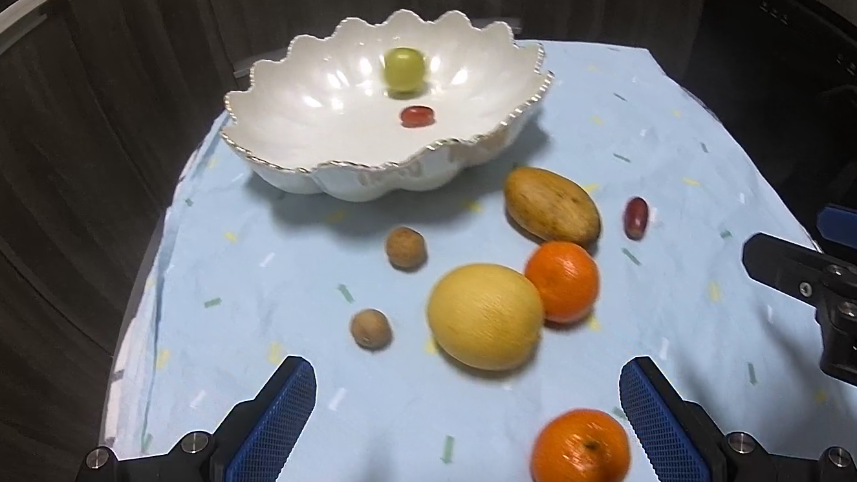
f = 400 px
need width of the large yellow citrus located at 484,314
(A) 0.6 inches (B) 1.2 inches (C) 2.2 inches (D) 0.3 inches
C
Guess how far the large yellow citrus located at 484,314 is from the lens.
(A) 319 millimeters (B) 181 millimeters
B
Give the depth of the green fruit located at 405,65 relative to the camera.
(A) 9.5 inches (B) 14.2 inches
B
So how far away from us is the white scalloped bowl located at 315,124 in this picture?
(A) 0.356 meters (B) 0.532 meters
A
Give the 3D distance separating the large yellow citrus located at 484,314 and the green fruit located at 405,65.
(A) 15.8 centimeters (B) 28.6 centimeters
B
